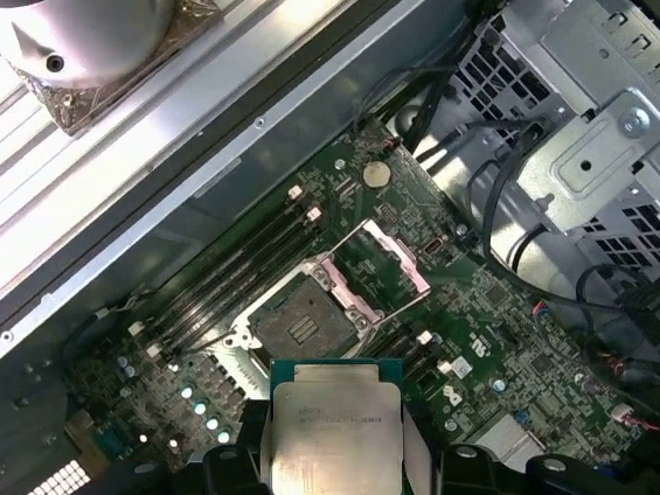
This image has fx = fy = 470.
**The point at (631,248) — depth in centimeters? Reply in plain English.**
About 31.9 centimeters from the camera.

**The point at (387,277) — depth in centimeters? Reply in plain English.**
About 33.9 centimeters from the camera.

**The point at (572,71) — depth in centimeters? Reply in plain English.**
About 26.7 centimeters from the camera.

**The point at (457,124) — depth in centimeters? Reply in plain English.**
About 36.4 centimeters from the camera.

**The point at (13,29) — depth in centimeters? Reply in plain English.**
About 29.2 centimeters from the camera.

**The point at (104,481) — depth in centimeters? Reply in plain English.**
About 9.9 centimeters from the camera.

